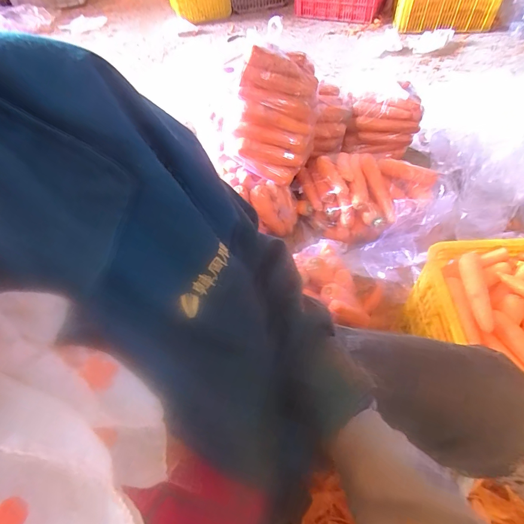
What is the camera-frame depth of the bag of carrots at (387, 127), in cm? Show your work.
Opposite edges: (347, 128), (419, 128)
Real size parallel to the image plane ≈ 24.6 cm
Size in the image = 419 - 347 = 72 px
Focal length ≈ 330 px
Distance from the camera = focal length * real size / size in the image = 330 * 24.6 / 72 = 112.8 cm
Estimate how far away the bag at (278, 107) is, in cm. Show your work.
Opposite edges: (300, 52), (273, 182)
Real size parallel to the image plane ≈ 37.6 cm
Size in the image = sqrt((300 - 273)^2 + (182 - 52)^2) = 133 px
Distance from the camera = focal length * real size / size in the image = 330 * 37.6 / 133 = 93.3 cm
